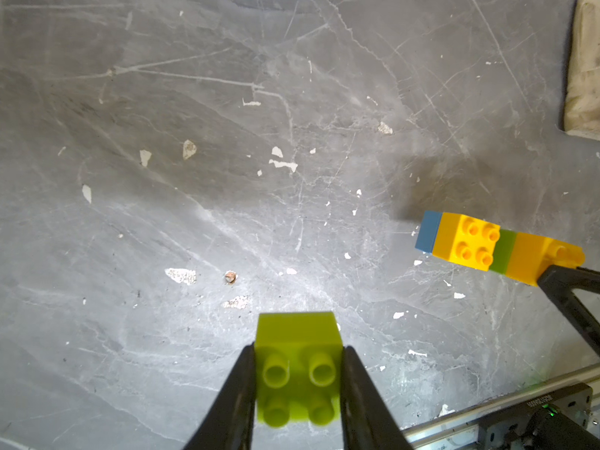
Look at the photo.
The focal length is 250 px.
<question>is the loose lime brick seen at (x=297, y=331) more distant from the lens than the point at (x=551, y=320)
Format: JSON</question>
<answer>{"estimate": false}</answer>
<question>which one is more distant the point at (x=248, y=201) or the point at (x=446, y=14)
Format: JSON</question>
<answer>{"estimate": "point at (x=446, y=14)"}</answer>
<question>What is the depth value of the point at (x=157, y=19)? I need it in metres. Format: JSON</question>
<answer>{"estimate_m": 0.165}</answer>
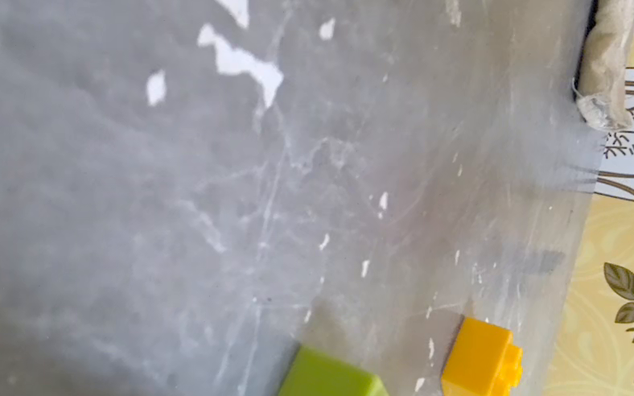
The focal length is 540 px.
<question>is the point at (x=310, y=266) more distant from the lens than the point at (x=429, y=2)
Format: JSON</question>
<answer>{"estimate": false}</answer>
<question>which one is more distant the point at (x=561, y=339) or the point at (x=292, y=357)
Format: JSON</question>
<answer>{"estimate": "point at (x=561, y=339)"}</answer>
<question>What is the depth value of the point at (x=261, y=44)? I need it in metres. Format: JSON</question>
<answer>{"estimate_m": 0.095}</answer>
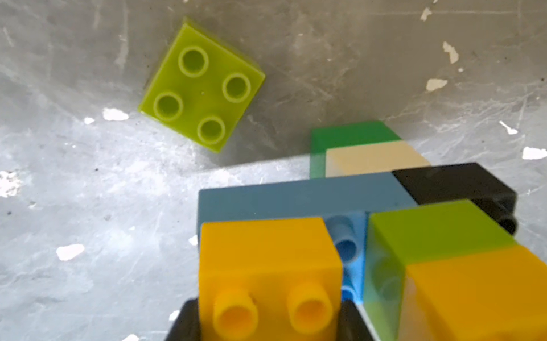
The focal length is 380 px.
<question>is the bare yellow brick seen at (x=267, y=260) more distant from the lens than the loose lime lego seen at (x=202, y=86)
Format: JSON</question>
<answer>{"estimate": false}</answer>
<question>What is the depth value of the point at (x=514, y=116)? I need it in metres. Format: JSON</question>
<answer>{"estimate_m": 0.181}</answer>
